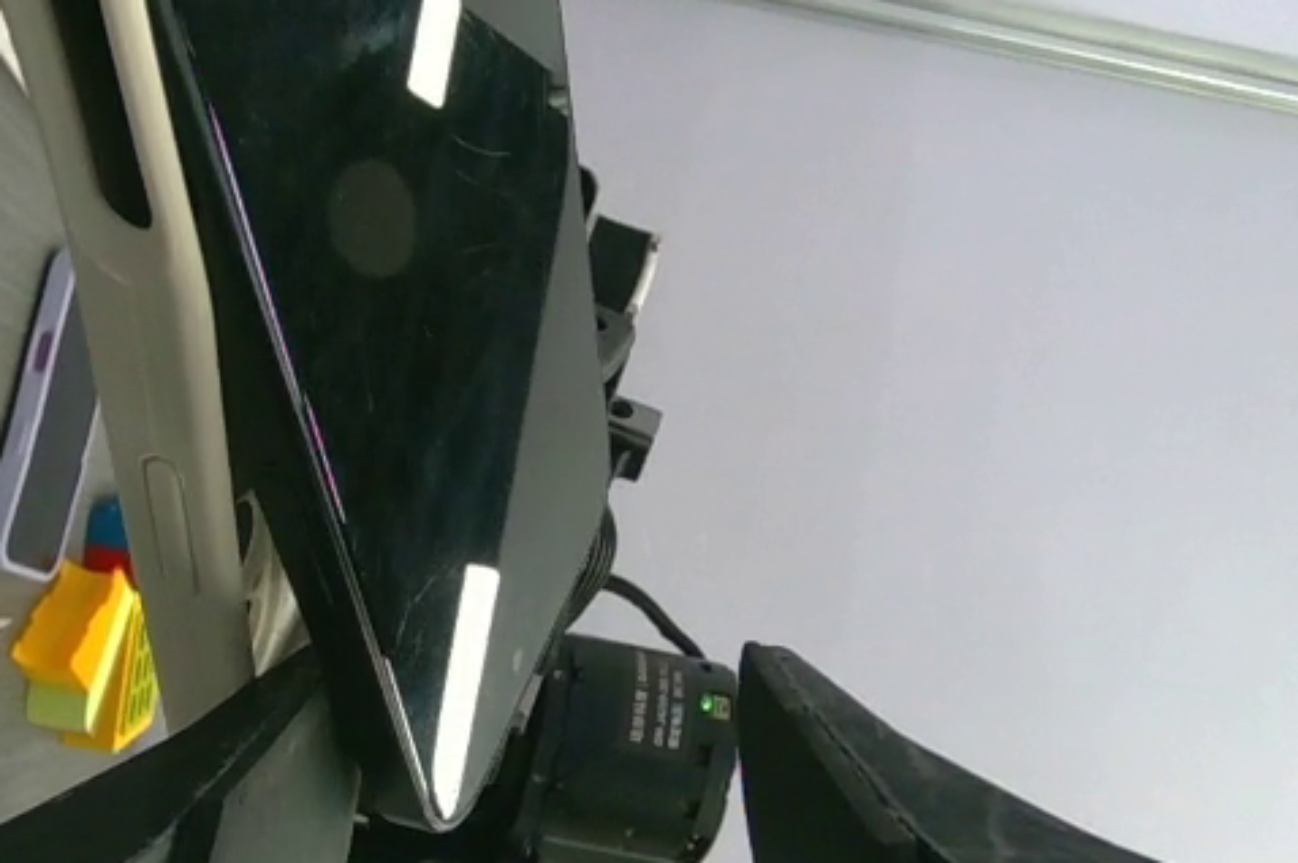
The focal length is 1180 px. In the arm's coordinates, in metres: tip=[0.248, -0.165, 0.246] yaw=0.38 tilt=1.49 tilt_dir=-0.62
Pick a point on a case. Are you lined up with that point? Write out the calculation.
Case: pixel (126, 348)
Spot straight below the gripper: left of the picture
Offset right in the picture ≈ 0.039 m
Offset up in the picture ≈ 0.034 m
Picture right, in the arm's axes = (cos(yaw), sin(yaw)) = (cos(0.38), sin(0.38)) = (0.929, 0.371)
Picture up, in the arm's axes = (-sin(yaw), cos(yaw)) = (-0.371, 0.929)
Move = offset right · picture right + offset up · picture up = 0.039 · (0.929, 0.371) + 0.034 · (-0.371, 0.929) = (0.024, 0.046) m
New position = tip + move = (0.248, -0.165) + (0.024, 0.046) = (0.272, -0.119) m
Length of the move = √(0.024² + 0.046²) = 0.052 m
Lined up (within 0.02 m)? 0.052 ≥ 0.02, so no
